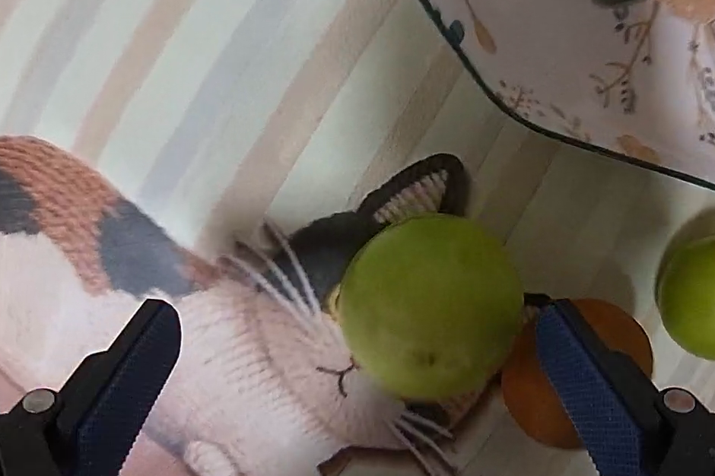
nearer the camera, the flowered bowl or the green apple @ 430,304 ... the green apple
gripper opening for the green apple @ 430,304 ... 5.0 cm
